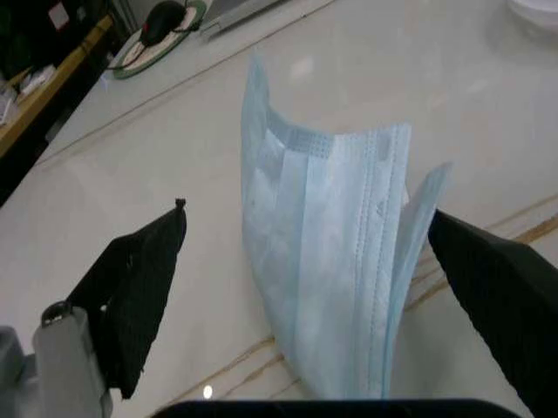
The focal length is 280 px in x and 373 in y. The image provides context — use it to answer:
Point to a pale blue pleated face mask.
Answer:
(327, 262)

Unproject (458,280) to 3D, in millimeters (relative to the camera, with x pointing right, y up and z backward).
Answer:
(66, -19, -101)

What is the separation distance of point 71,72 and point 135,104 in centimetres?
88.2

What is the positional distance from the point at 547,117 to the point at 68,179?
484 millimetres

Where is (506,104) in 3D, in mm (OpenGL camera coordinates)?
(140, 48, -169)

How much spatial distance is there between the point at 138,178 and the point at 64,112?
0.981 metres

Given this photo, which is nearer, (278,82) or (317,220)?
(317,220)

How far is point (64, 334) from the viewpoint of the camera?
0.064m

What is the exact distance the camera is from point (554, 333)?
6.7 cm

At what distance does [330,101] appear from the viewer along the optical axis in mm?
237

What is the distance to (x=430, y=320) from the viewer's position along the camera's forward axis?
12.7 cm

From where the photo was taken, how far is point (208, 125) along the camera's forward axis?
298mm

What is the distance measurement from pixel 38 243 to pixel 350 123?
348 millimetres

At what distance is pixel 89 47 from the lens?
1.161 metres

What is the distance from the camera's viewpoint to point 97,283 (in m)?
0.079

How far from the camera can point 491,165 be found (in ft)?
0.502

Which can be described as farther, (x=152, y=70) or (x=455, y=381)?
(x=152, y=70)

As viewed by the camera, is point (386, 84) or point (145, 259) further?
point (386, 84)
